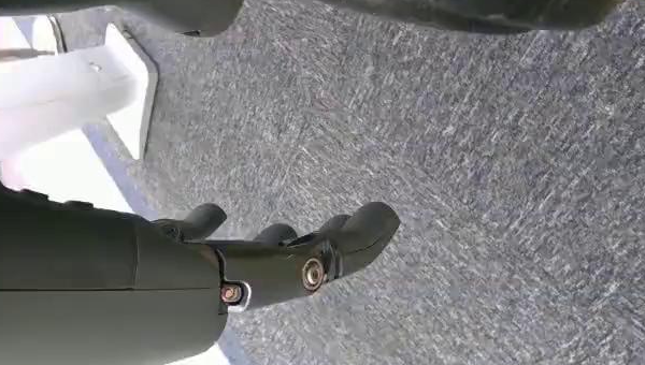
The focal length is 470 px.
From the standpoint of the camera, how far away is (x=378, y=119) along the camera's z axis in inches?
34.35

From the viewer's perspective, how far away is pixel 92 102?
1388mm

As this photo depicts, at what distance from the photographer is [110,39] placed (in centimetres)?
154.3

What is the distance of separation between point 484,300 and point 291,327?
1.852 feet

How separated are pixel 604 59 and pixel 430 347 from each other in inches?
22.19

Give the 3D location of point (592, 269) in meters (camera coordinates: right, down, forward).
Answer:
(0.362, 0.118, 0.669)

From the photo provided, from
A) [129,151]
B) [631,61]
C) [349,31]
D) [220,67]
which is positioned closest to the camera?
[631,61]

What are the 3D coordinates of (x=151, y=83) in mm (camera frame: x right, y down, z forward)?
(-554, -322, 1447)

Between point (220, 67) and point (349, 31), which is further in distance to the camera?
point (220, 67)

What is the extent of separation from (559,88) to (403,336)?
540 mm

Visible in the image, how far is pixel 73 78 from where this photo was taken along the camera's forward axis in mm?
1364

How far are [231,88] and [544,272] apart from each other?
0.810 metres

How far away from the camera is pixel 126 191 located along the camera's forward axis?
71.04 inches

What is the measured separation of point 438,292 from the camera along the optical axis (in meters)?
0.859

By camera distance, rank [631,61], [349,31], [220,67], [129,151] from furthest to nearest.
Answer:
[129,151] > [220,67] > [349,31] > [631,61]

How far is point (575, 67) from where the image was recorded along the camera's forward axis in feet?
2.070

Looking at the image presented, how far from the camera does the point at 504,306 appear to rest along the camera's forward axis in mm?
773

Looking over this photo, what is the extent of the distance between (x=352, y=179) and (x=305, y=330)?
1.452 feet

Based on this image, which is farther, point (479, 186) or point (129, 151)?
point (129, 151)

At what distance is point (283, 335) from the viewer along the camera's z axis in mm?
1239

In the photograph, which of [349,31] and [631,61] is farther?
[349,31]

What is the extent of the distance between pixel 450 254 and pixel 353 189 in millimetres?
232

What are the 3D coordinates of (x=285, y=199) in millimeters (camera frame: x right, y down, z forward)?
(-91, 40, 1112)
